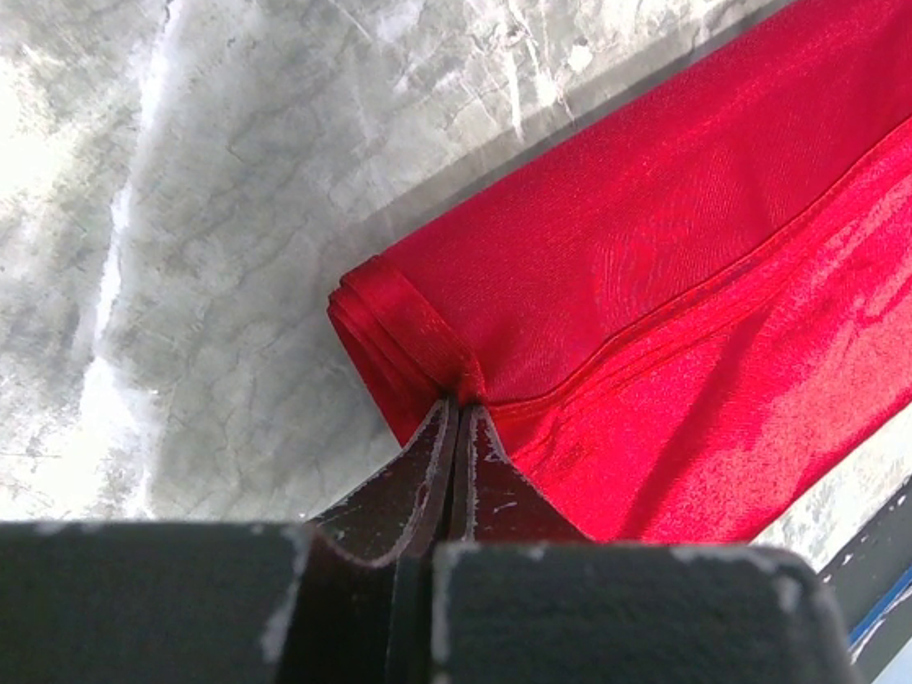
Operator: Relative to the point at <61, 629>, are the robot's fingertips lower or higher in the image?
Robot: Higher
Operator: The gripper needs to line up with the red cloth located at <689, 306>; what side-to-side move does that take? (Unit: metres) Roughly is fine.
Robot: Right by 0.06 metres
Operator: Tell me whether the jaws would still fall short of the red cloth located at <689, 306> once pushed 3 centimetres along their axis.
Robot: Yes
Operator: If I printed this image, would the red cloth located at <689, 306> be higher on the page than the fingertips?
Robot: Yes
